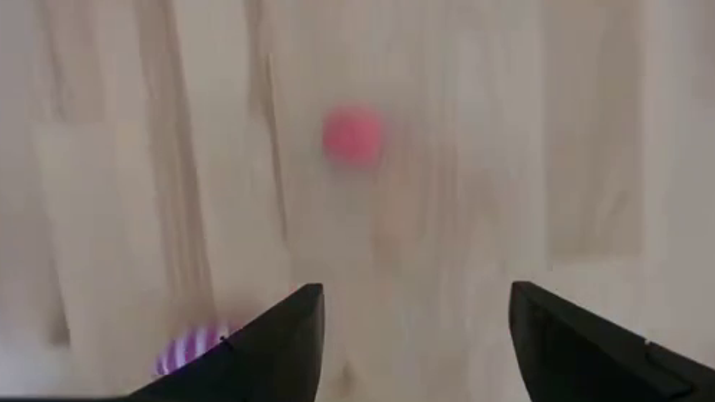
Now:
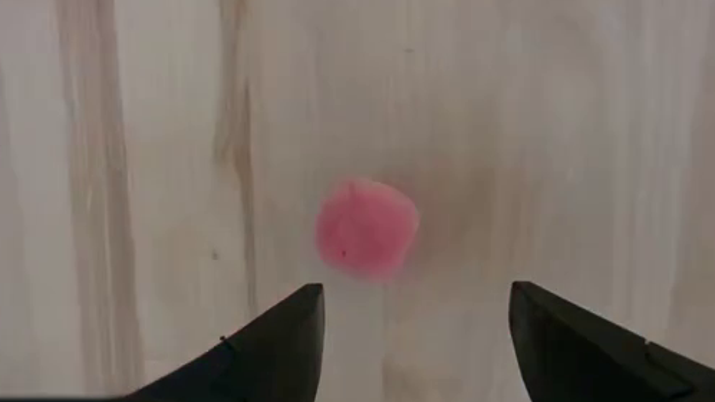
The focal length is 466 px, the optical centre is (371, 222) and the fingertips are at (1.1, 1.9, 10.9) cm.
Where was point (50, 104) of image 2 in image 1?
[134, 82]
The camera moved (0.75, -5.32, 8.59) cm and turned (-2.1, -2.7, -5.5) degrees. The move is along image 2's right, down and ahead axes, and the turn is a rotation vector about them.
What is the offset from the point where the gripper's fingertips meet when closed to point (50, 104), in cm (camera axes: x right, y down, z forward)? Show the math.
Match in image 1: (134, 82)
Lens distortion: small
With the camera's turn undone = (134, 82) rotated by (2.1, 2.7, 5.5) degrees = (173, 46)
Shift in x = 173 − 50 = 123 px
Pixels from centre = 173 − 371 = -198 px
Depth = (focal length × move right − pixels from centre × move ahead) / shift = (466 × 0.75 − (-198) × 8.59) / 123 = (349.5 − (-1700.82)) / 123 = 2050.32 / 123 = 16.7 cm
Right of the camera = (x − centre x) × depth / focal length = (50 − 371) × 16.7 / 466 = -11.5 cm
Down from the camera = (y − centre y) × depth / focal length = (104 − 222) × 16.7 / 466 = -4.2 cm
From the fingertips = (right, down, depth) − fingertips = (-11.5, -4.2, 16.7) − (1.1, 1.9, 10.9) = (-12.6, -6.1, 5.8) cm
Between the fingers? no
